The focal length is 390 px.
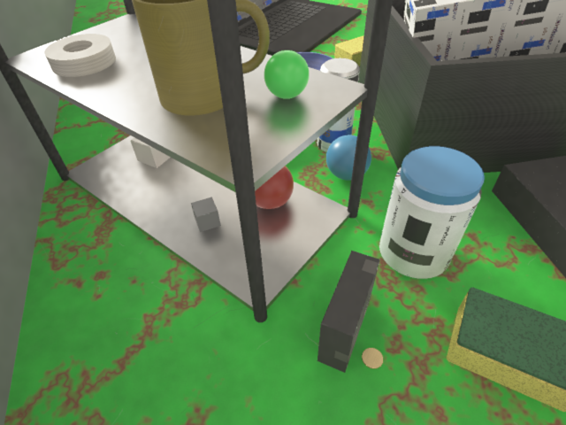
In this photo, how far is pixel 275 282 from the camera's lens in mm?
439

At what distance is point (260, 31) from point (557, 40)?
0.412 metres

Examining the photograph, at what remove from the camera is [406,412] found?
34.9 cm

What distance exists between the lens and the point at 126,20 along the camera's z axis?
540 millimetres

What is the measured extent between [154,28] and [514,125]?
18.09 inches

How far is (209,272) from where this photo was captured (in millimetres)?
450

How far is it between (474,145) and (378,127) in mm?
170

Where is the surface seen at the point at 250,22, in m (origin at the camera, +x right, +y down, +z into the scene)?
(-0.083, -0.482, 0.986)

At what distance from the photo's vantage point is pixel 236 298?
43.3 cm

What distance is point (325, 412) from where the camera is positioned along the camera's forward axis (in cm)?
35.0

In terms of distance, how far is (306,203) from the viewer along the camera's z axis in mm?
527

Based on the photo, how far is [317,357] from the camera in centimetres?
37.6

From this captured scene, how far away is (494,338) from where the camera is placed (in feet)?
1.159

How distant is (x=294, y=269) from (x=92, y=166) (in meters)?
0.368

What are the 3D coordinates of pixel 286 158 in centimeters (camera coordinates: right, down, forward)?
(0.3, -4.4, 31.7)

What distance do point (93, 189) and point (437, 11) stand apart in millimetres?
515

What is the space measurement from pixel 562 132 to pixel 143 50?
55.7 cm

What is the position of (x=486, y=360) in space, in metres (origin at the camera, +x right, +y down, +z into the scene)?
(0.181, 0.132, 0.350)
